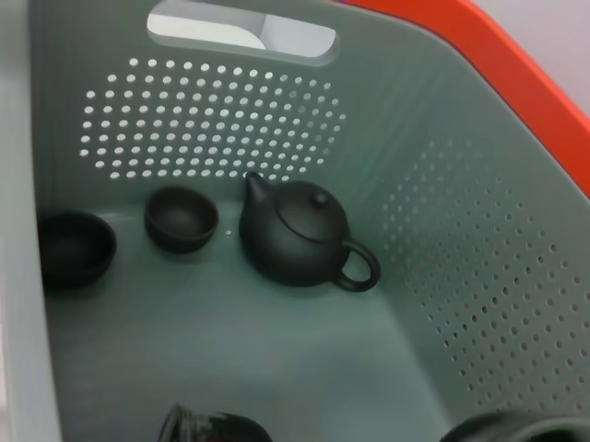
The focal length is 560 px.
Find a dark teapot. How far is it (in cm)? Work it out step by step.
Location: (296, 234)
Opposite edges: (240, 223), (356, 241)
Apparent size = √((356 - 240)² + (241 - 223)²) = 117 px
Physical size ≈ 8.2 cm
Depth = focal length × physical size / apparent size = 560 × 8.2 / 117 = 39.2 cm
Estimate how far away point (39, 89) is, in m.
0.280
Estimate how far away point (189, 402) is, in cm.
32.0
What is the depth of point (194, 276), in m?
0.376
